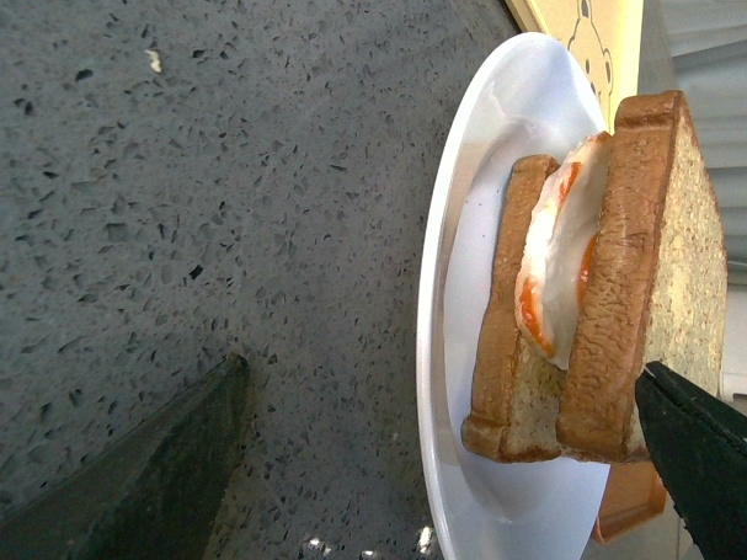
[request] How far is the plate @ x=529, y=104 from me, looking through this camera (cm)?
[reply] 17.0
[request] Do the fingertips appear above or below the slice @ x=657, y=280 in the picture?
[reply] below
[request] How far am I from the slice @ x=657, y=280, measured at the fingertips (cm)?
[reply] 8.5
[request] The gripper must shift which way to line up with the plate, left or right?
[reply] right
